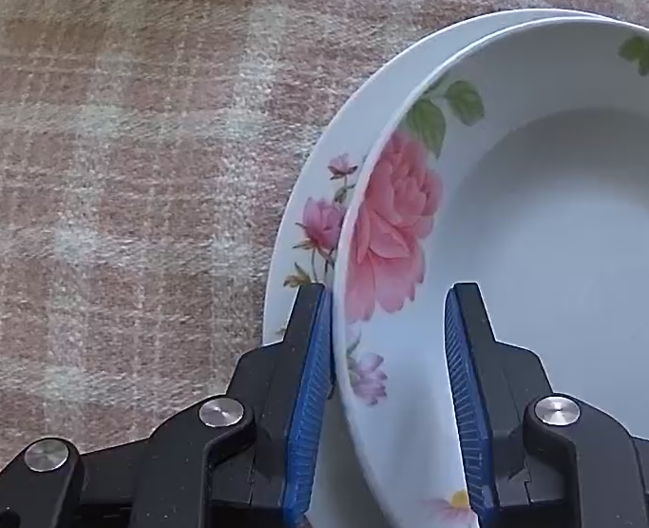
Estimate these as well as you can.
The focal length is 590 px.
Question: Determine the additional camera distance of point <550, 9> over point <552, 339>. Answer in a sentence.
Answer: That's about 2.7 cm.

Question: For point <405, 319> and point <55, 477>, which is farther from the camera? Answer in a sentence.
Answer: That's point <405, 319>.

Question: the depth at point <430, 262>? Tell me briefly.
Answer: 14.5 cm or so.

